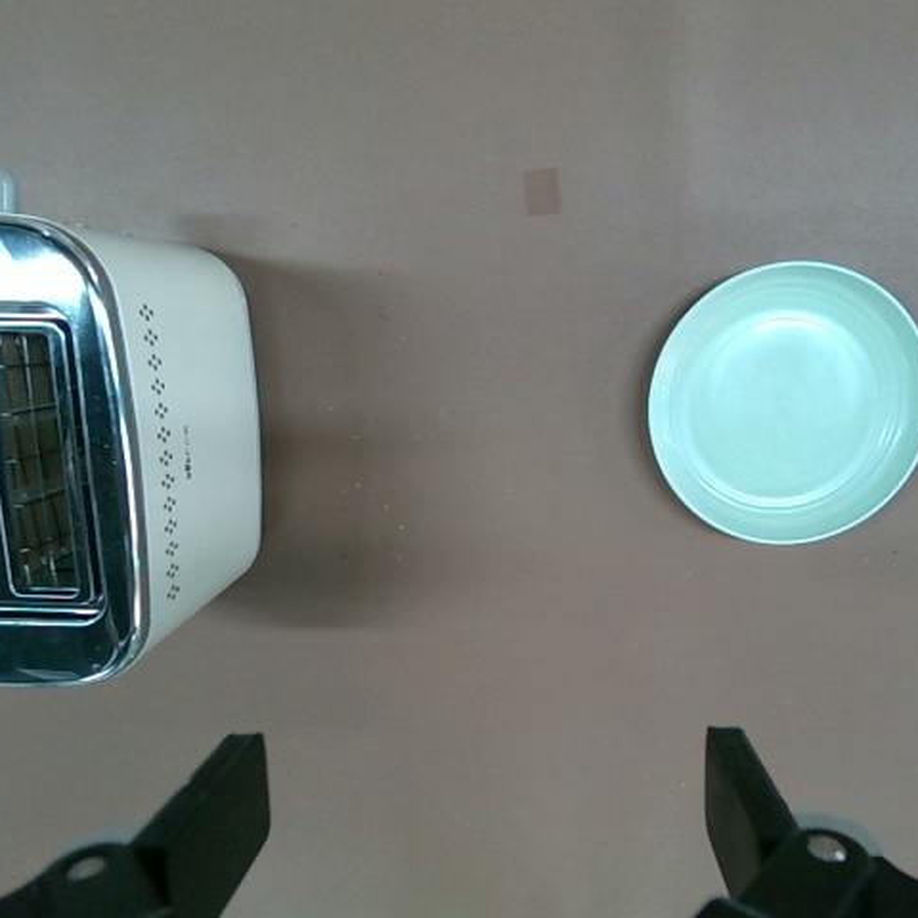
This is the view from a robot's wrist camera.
* **fingertip aim correction toward the pale green plate located at (792, 383):** right 192 millimeters / up 90 millimeters
* **finger alignment to the toaster located at (92, 415):** left 212 millimeters / up 70 millimeters
* **the pale green plate located at (792, 383) approach depth from fingertips:** 374 millimeters
* **the toaster located at (92, 415) ahead of fingertips along the approach axis:** 209 millimeters
